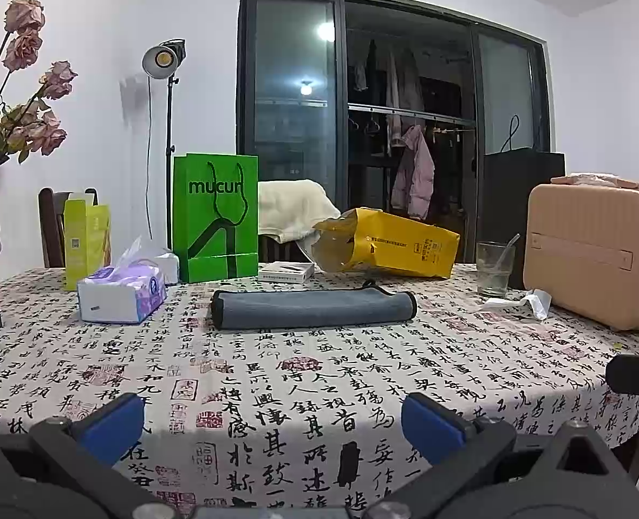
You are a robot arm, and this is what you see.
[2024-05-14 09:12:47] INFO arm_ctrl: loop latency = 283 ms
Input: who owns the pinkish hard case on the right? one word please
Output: unknown
Input: Tell me which of the point at pixel (312, 308) and the table at pixel (276, 369) sits nearer to the lens.
Output: table
Input: How much more depth does the spot at pixel (215, 98) have than the tissue pack at pixel (122, 299)? (Unit: centimeters)
Output: 167
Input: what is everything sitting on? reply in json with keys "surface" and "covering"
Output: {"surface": "table", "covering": "white cloth printed with black writing and red stamp-like marks"}
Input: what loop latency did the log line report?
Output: the log reported a loop latency of 283 ms.
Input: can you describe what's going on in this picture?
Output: a robot's two grippers with blue pads reach in from the bottom of the view, over a table with a patterned cloth. various bags, tissues, a glass and a pink case are spread around on it, with a long dark grey item near the middle. behind the table there's a lamp on a stand and a sliding door with clothes hanging beyond it.
